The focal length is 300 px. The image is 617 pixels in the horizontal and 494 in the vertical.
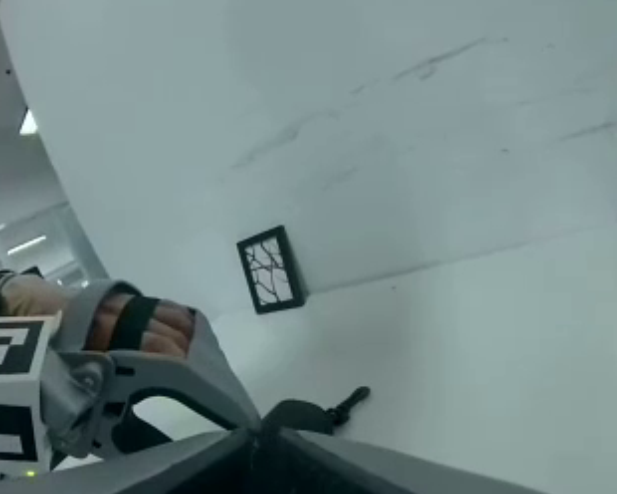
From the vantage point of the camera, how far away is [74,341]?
0.14 m

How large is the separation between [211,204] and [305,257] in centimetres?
22.1

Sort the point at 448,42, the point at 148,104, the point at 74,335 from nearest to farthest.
the point at 74,335 → the point at 448,42 → the point at 148,104

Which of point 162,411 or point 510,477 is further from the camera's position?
point 162,411

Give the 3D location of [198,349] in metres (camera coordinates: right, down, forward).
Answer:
(-0.069, 0.064, 0.173)

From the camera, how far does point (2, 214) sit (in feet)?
8.91

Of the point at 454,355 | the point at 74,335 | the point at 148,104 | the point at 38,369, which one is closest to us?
the point at 38,369

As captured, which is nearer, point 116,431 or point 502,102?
point 116,431

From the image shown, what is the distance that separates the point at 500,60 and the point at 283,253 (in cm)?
44.7

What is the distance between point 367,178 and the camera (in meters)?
0.47

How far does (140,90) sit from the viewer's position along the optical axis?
549 millimetres

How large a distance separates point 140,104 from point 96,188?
303 mm

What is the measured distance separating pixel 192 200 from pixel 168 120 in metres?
0.17

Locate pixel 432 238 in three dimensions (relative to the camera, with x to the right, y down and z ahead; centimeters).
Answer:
(19.2, -1.6, 45.7)

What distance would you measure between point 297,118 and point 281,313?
337mm

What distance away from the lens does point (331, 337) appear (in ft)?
1.33

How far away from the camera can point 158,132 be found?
57.1 centimetres

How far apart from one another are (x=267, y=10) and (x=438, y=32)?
257 millimetres

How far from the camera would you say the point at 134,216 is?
68.7cm

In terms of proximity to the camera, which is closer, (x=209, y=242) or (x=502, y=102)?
(x=502, y=102)

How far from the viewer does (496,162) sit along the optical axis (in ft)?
1.28

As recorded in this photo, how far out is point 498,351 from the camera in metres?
0.26

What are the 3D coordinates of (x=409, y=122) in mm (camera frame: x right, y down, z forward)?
(145, -178, 418)
